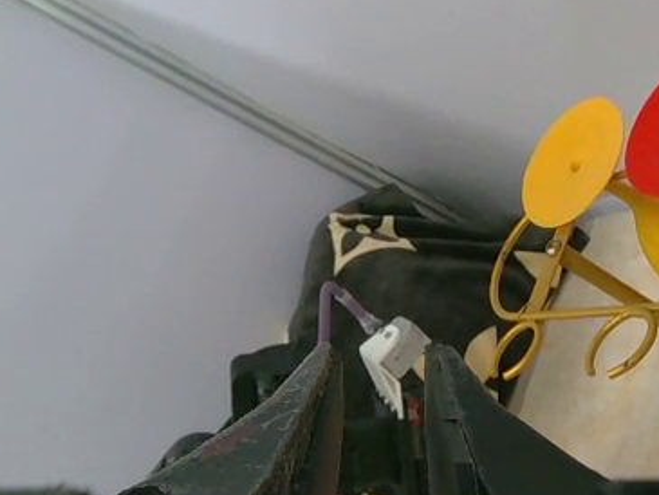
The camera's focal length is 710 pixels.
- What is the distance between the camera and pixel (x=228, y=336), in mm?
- 1027 millimeters
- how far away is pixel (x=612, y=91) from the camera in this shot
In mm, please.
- 693 millimeters
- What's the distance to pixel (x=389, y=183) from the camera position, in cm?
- 110.7 centimeters
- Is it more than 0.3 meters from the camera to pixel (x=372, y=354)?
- yep
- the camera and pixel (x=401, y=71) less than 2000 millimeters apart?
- yep
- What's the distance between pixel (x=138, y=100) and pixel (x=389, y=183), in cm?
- 38.4 centimeters
